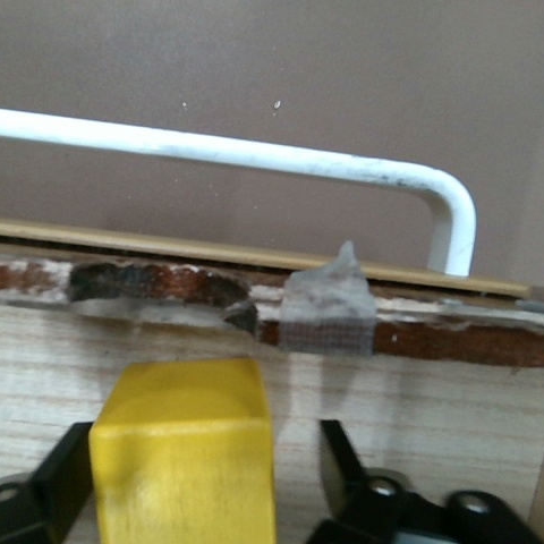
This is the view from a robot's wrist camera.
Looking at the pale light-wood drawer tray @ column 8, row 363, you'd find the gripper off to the right in this shot.
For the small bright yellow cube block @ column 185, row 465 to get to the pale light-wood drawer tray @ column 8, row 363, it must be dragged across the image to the left.
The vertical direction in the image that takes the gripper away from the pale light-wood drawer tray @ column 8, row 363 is down.
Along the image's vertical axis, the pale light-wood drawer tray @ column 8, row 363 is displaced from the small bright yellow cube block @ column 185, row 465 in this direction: up.
